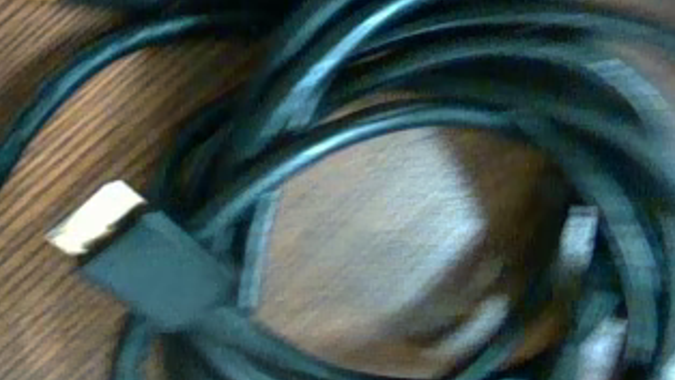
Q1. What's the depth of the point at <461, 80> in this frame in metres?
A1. about 0.137 meters

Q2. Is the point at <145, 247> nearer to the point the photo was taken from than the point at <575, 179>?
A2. yes

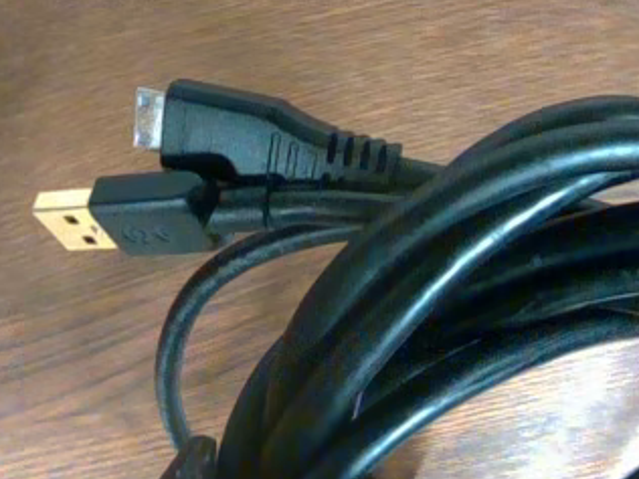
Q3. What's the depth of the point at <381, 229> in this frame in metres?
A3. about 0.084 meters

